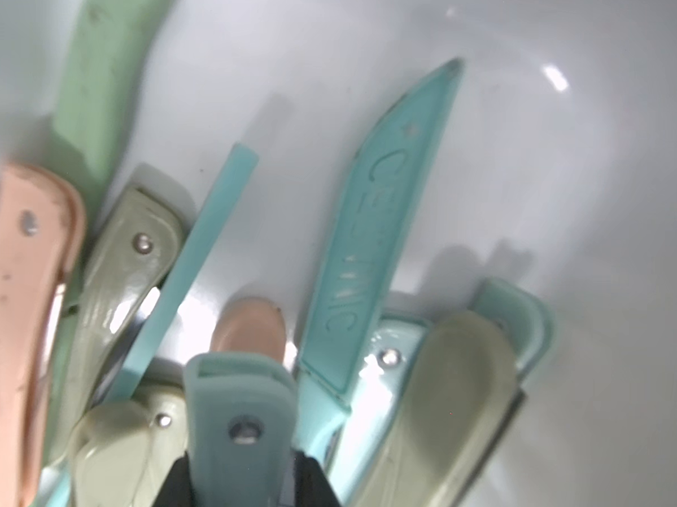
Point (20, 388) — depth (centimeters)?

8.6 centimeters.

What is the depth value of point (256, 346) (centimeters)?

Roughly 10.6 centimeters.

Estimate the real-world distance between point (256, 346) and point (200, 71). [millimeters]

About 70 millimeters apart.

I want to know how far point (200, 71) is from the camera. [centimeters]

9.1 centimeters, roughly.

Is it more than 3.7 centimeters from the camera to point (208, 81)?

yes

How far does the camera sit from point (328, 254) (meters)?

0.105 meters, roughly.

